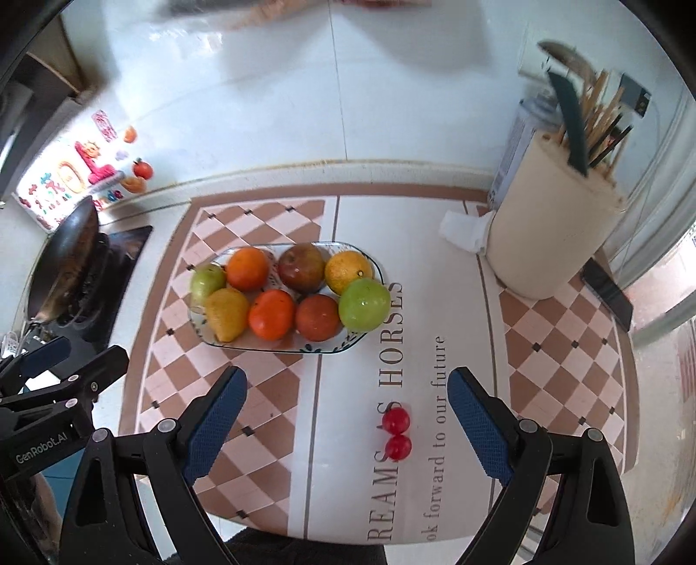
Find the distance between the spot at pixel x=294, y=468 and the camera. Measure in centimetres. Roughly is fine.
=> It's roughly 27 cm from the lens.
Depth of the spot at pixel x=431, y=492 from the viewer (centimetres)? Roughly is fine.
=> Roughly 24 cm from the viewpoint.
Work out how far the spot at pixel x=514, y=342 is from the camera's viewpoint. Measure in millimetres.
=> It's 313 mm away.
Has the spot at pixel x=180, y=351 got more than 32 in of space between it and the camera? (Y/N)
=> N.
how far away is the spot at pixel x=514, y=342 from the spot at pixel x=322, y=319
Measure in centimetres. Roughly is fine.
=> 26 cm
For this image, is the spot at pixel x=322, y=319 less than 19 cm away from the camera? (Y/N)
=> N.
